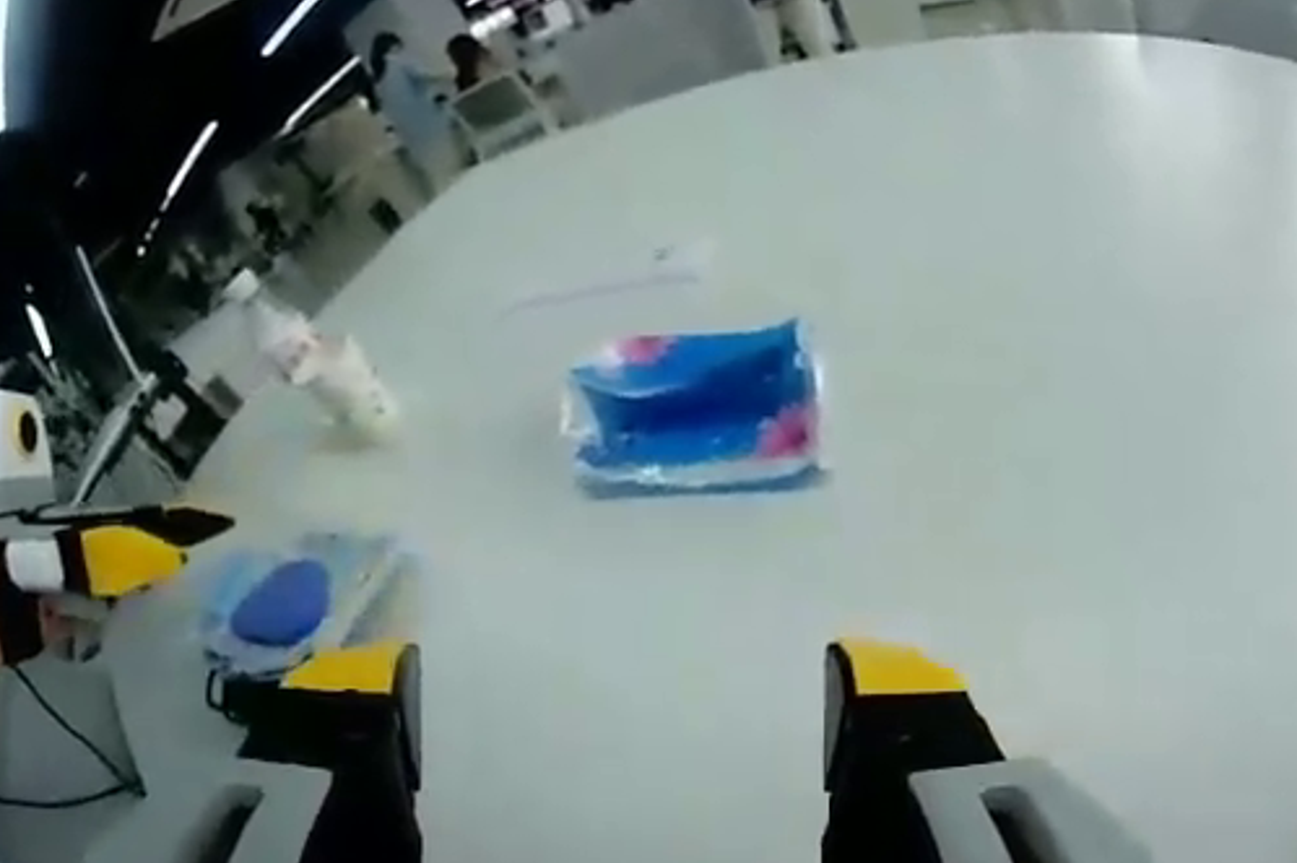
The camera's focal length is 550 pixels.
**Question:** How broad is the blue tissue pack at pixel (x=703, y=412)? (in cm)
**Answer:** 13 centimeters

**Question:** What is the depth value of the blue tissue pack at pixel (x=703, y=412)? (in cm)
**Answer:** 28 centimeters

